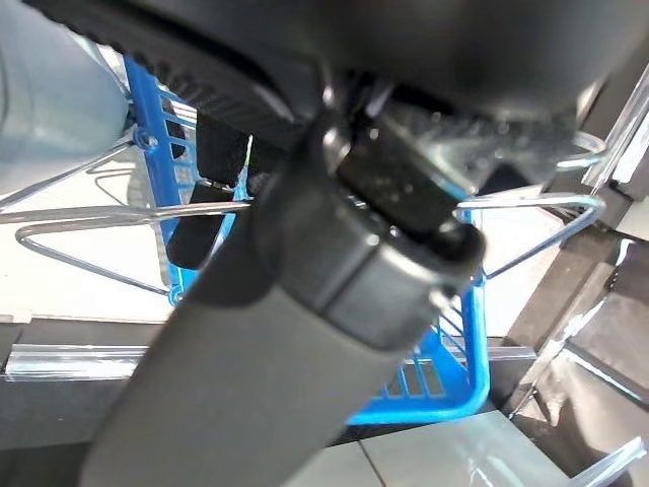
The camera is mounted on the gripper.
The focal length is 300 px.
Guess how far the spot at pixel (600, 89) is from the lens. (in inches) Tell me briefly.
37.5 inches from the camera.
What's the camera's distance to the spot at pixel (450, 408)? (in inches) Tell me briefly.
Somewhere near 10.0 inches.
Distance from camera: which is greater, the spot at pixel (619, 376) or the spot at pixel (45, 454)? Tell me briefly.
The spot at pixel (619, 376) is the farther one.
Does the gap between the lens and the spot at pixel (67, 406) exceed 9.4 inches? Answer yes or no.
Yes
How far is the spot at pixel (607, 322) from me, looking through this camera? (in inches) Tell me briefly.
The depth is 49.6 inches.
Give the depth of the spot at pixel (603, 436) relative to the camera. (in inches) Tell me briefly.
It's about 46.8 inches away.
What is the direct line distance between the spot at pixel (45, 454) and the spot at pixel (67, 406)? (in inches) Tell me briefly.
About 4.4 inches.
